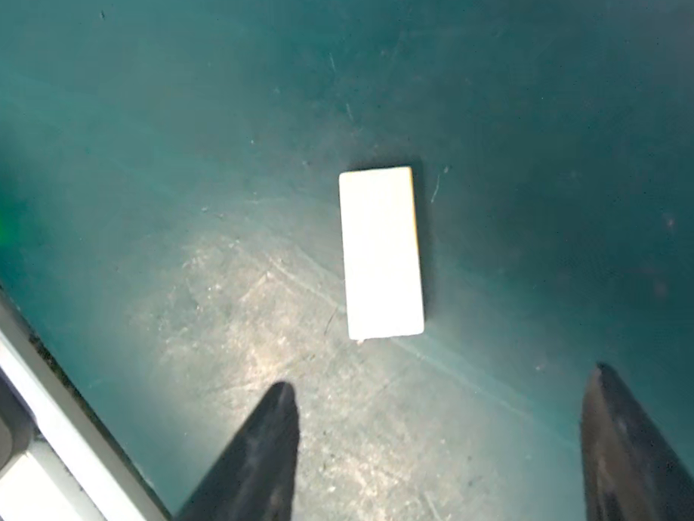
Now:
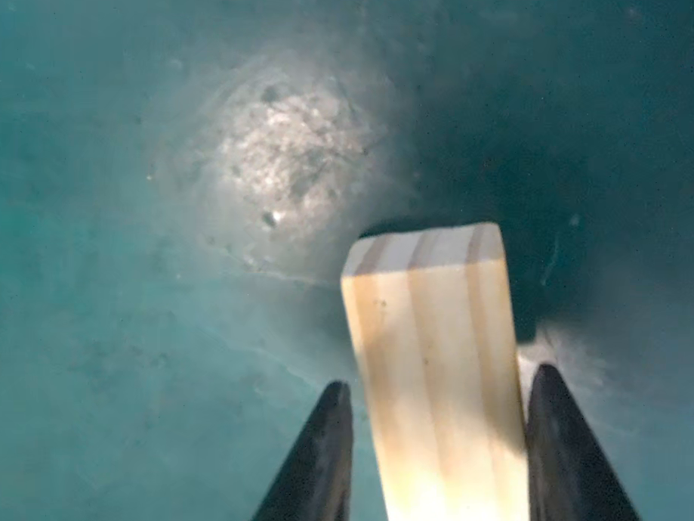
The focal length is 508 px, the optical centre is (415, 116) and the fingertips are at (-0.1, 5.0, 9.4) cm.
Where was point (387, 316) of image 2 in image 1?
[356, 195]
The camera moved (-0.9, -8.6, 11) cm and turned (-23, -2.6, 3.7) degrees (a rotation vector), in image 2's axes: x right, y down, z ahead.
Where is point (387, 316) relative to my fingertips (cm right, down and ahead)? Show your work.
Match in image 1: (356, 195)
Lens distortion: small
Without the rotation = (356, 195) rotated by (23, 2.6, -3.7) degrees = (377, -9)
Disparity in y = -9 − 316 = -325 px
Pixels from centre = -9 − 116 = -125 px
Depth = (focal length × move down − pixels from centre × move ahead) ÷ disparity = (508 × (-8.6) − (-125) × 11) ÷ (-325) = (-4368.8 − (-1375)) ÷ (-325) = -2993.8 ÷ (-325) = 9.2 cm
Right of the camera ≈ -0.5 cm
Down from the camera ≈ 3.4 cm
Offset = (right, down, depth) − fingertips = (-0.5, 3.4, 9.2) − (-0.1, 5.0, 9.4) = (-0.4, -1.6, -0.2) cm
Would the fingertips close on that exact spot? maybe
